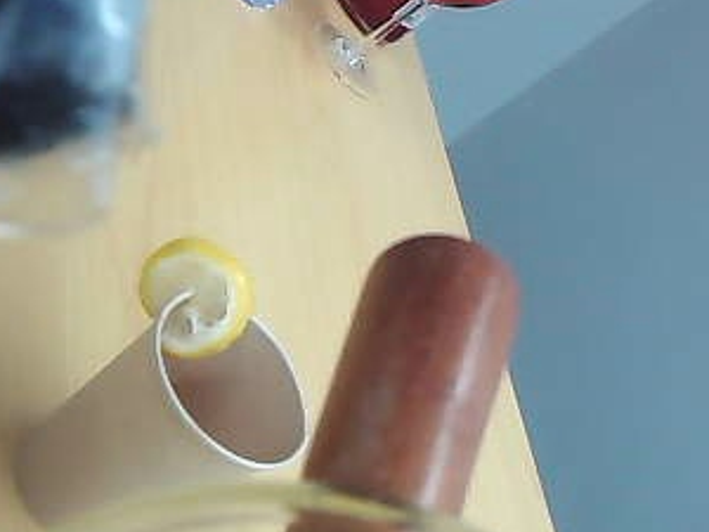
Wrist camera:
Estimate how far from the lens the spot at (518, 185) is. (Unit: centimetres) 258.1
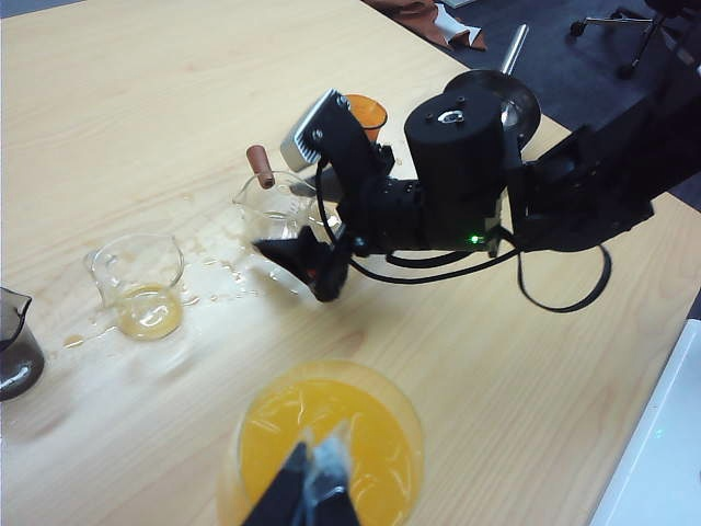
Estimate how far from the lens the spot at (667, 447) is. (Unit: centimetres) 41.4
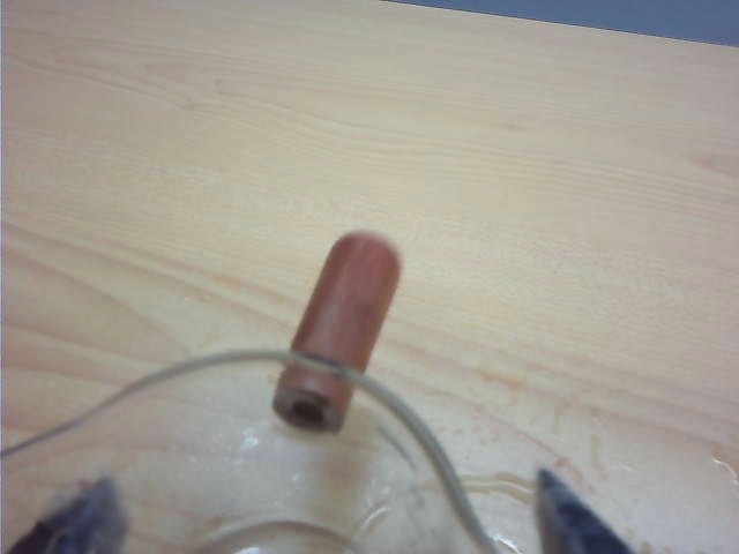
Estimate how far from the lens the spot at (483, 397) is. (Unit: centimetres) 14.7
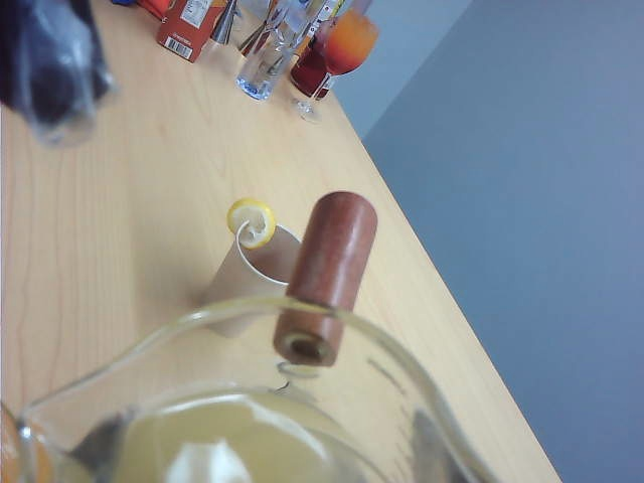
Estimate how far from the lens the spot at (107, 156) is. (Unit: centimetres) 48.6
